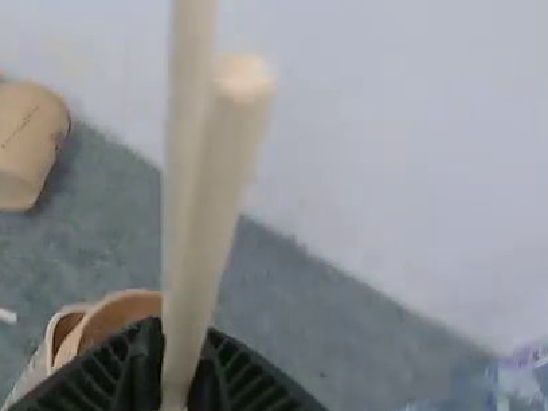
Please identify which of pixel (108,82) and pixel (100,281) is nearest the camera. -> Pixel (100,281).
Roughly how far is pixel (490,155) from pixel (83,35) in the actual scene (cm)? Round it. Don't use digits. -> Thirty-seven centimetres.
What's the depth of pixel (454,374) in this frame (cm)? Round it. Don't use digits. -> Sixty-five centimetres.
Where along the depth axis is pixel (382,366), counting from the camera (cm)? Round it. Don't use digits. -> Sixty centimetres.
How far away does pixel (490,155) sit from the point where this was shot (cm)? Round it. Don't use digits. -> Fifty-five centimetres.
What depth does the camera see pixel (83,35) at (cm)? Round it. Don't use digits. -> Fifty-two centimetres.
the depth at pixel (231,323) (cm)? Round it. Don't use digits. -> Fifty-two centimetres.
